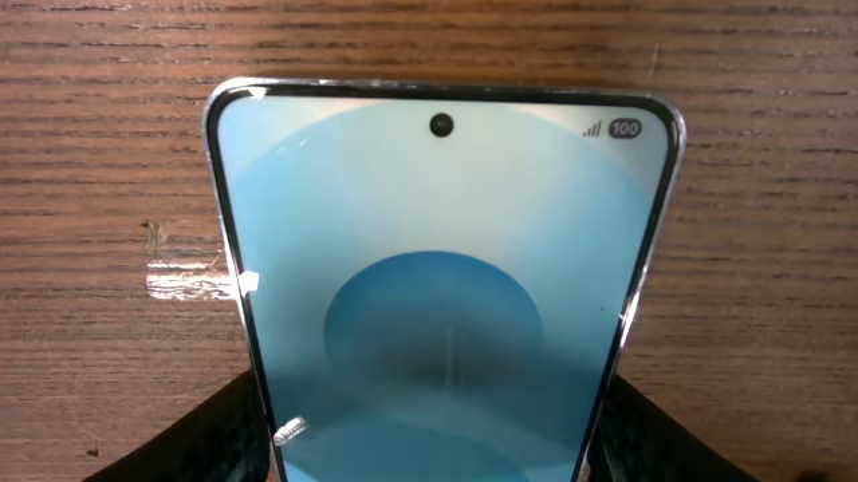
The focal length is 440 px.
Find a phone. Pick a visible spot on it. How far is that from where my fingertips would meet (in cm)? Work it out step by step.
Where the fingertips would meet: pixel (425, 395), depth ≈ 9.5 cm
Phone: pixel (443, 209), depth ≈ 6.8 cm
Ahead = object depth - fingertip depth = 6.8 - 9.5 = -2.7 cm
Right of the fingertips ≈ 0.3 cm
Down from the fingertips ≈ -3.9 cm
Straight-line distance = √(ahead² + right² + down²) = √((-2.7)² + 0.3² + (-3.9)²) = 4.8 cm
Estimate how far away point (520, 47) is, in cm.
6.6
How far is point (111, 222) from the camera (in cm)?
7.9
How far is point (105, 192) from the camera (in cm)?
7.6
